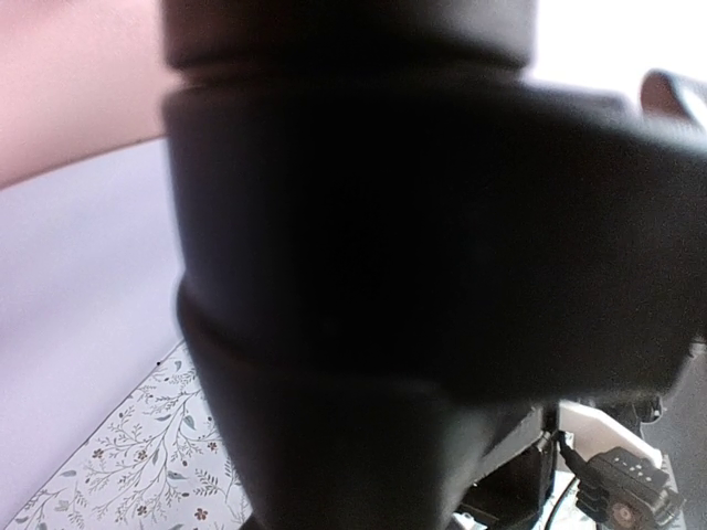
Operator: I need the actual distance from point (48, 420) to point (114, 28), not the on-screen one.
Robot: 565mm
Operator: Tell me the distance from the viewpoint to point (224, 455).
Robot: 446mm
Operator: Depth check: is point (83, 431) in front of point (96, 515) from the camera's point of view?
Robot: no
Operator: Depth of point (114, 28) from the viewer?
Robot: 401mm
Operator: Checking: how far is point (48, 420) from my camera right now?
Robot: 374mm
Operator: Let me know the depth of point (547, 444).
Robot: 161mm
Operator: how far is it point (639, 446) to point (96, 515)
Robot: 557mm
